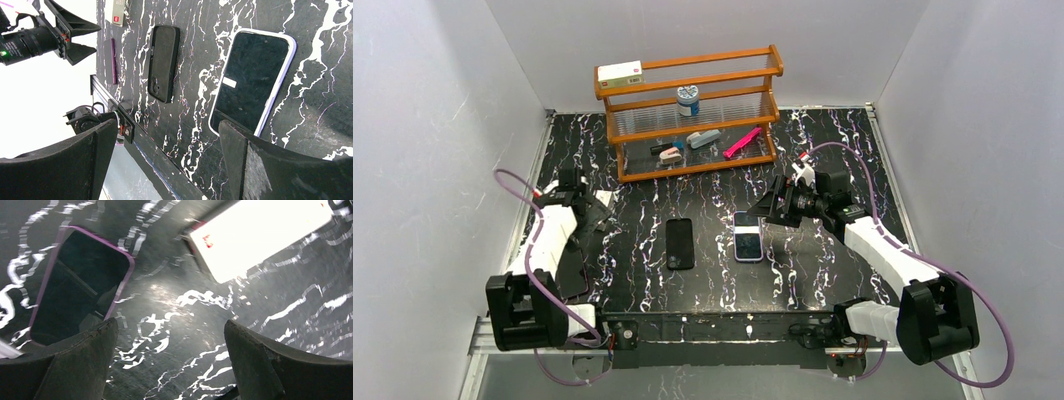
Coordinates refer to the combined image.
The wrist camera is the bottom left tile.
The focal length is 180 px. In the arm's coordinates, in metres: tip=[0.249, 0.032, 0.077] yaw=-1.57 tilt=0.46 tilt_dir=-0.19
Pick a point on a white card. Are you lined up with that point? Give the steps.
White card: at (258, 233)
Where the gripper would land: (166, 294)
Error right in the picture ~ 0.077 m
Error up in the picture ~ 0.068 m
Picture right, in the arm's axes = (cos(yaw), sin(yaw)) = (cos(-1.57), sin(-1.57)) = (0.001, -1.000)
Picture up, in the arm's axes = (-sin(yaw), cos(yaw)) = (1.000, 0.001)
Move = error right * picture right + error up * picture up = 0.077 * (0.001, -1.000) + 0.068 * (1.000, 0.001) = (0.068, -0.077) m
Goal = tip + move = (0.249, 0.032) + (0.068, -0.077) = (0.317, -0.045) m
Length of the move = sqrt(0.068**2 + (-0.077)**2) = 0.103 m
Lined up (within 0.02 m)? 0.103 >= 0.02, so no
